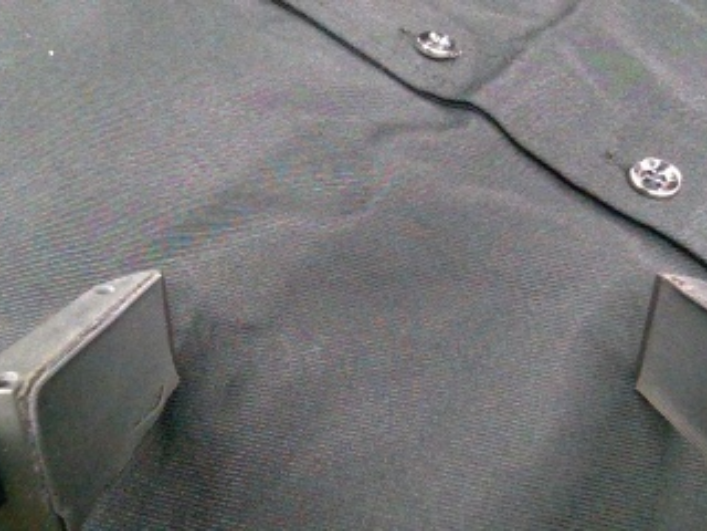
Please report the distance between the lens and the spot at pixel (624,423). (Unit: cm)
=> 8.8
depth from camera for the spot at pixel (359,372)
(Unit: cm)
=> 9.4
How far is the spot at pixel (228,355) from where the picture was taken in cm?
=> 9.6
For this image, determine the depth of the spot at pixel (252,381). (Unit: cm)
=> 9.3
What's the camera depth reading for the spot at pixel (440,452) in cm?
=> 8.7
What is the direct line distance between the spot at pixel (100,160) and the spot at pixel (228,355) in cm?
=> 6.2
